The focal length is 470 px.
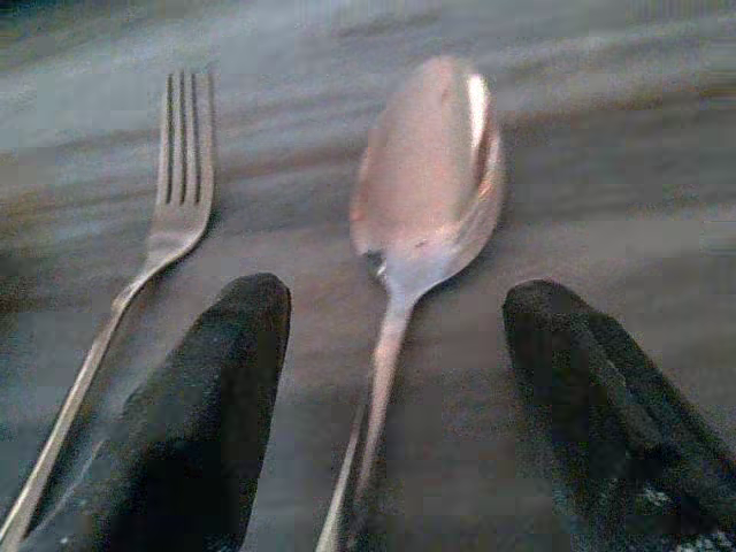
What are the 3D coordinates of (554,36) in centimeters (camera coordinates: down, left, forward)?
(-7.3, -6.0, 14.5)

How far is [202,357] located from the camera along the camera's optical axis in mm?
67

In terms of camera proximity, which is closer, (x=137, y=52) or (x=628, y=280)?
(x=628, y=280)

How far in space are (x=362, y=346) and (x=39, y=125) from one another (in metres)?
0.198

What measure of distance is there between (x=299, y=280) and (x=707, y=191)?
0.100 meters

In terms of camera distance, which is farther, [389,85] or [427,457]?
[389,85]

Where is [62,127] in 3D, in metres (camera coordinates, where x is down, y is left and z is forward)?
(-0.062, 0.133, 0.203)

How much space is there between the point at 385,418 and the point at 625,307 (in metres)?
0.054

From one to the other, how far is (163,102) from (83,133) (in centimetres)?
3.8

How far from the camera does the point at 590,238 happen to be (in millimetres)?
106

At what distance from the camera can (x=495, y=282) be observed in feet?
0.348

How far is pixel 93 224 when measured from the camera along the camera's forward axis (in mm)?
160

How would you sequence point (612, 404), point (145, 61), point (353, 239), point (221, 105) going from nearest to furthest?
point (612, 404), point (353, 239), point (221, 105), point (145, 61)

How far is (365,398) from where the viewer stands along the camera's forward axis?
100 millimetres

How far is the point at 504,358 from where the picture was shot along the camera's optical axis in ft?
0.312

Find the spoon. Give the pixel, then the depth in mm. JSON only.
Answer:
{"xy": [424, 194], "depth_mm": 117}

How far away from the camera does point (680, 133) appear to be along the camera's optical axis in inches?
4.54

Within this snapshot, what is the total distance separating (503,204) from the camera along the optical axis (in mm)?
117

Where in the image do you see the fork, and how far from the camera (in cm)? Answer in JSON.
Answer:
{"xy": [173, 219], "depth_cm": 15.0}
